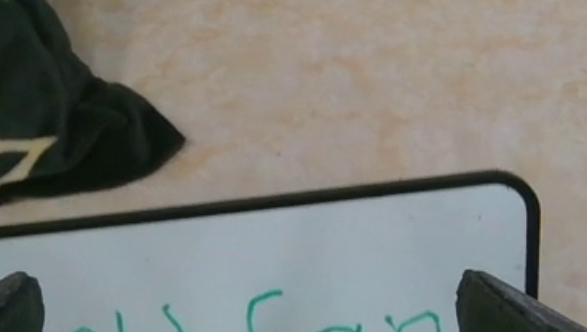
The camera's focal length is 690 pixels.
(1) Estimate the camera's range to point (x=374, y=216). Report lengths in m.
Solution: Approximately 0.299 m
(2) Measure how much further back point (x=409, y=35) is relative to point (x=157, y=307). Report lengths in m.
Solution: Approximately 0.278 m
(3) Does the camera see point (x=575, y=213) from a shorter distance than point (x=450, y=19)? (yes/no)
Solution: Yes
(4) I'd like to know the distance between point (x=409, y=35) and point (x=157, y=307). Report lengths in m.
Solution: Approximately 0.367 m
(5) From this vantage point, how far off is point (x=94, y=91) in m?
Solution: Approximately 0.563 m
